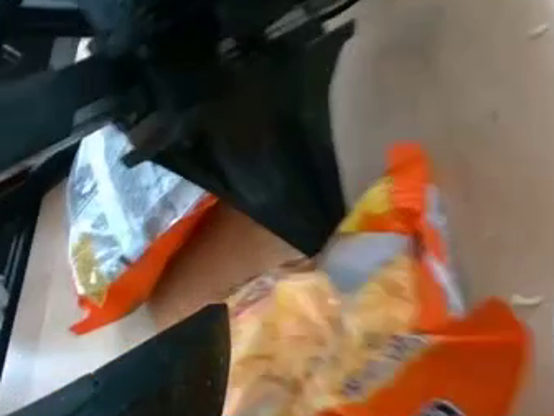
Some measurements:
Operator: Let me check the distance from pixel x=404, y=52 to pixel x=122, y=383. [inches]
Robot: 7 inches
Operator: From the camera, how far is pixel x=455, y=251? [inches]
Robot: 6 inches
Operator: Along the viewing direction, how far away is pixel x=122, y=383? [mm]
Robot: 72 millimeters
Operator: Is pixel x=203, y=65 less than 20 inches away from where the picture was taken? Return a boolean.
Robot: true
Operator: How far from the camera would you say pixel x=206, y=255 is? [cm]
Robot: 25 centimeters
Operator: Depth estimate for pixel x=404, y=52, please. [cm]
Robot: 21 centimeters
